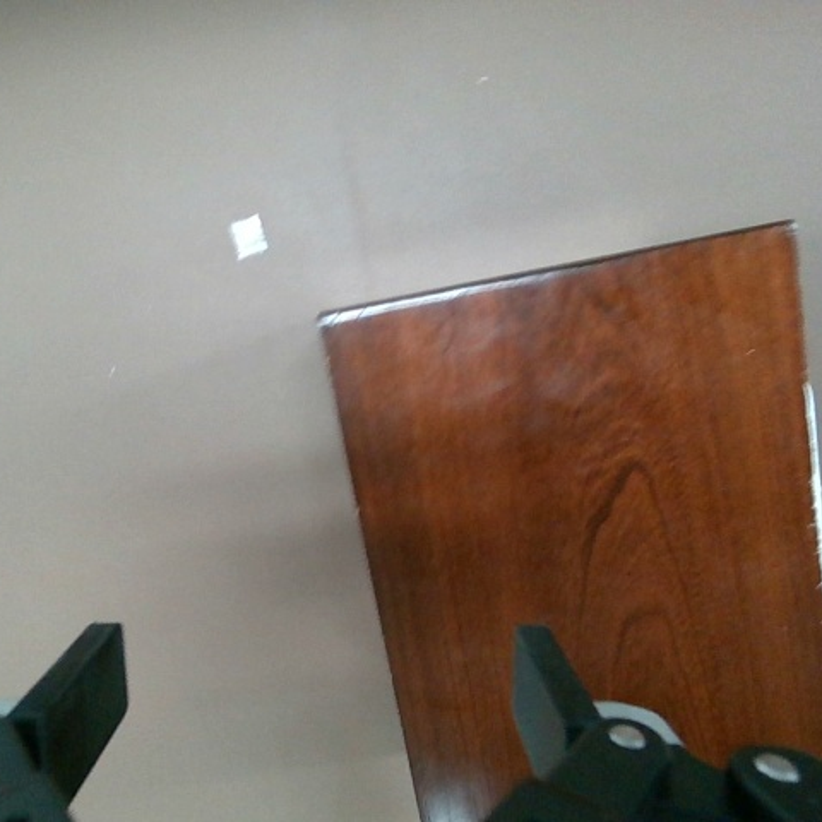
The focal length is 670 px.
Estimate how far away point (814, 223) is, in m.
0.539
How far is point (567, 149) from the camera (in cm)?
53.6
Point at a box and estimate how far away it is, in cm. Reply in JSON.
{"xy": [586, 516], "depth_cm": 37.4}
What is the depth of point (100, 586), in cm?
61.4
